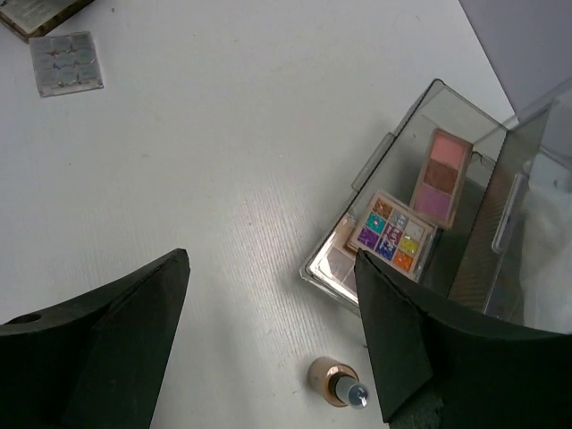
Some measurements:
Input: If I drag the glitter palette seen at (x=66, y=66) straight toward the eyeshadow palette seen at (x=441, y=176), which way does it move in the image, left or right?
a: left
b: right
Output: b
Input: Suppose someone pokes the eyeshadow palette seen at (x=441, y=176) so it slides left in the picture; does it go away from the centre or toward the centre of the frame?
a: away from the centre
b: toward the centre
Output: b
